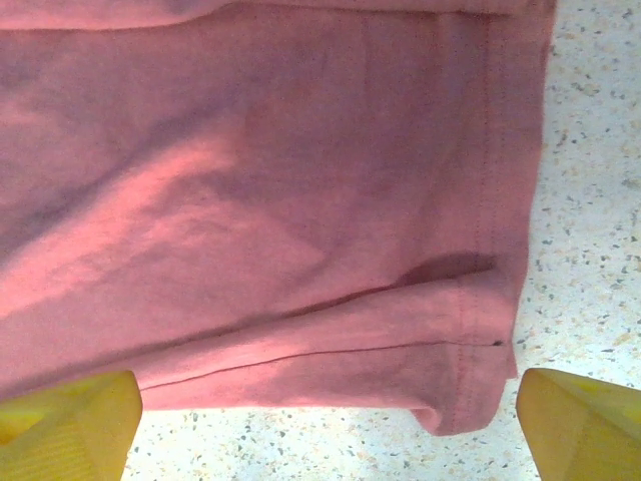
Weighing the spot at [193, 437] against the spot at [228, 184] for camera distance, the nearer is the spot at [228, 184].
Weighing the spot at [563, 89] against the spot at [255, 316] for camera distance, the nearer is the spot at [563, 89].
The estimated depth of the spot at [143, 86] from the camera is 17.2 cm.
